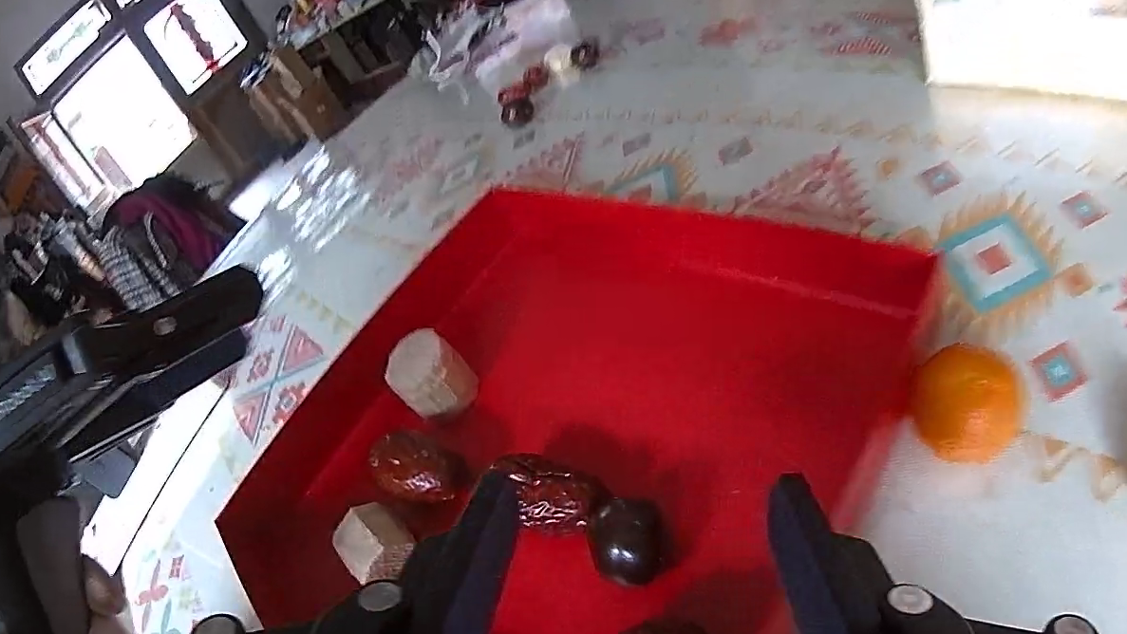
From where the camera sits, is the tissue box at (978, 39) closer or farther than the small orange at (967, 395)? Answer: farther
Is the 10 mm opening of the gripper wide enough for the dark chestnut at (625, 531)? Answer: No.
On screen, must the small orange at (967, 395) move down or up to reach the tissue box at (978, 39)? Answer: up
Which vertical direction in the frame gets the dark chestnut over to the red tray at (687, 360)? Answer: up
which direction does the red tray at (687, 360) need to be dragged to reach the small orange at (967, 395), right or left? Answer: right
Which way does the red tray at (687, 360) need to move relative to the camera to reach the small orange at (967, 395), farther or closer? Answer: closer
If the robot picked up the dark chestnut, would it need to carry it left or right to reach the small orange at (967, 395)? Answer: right
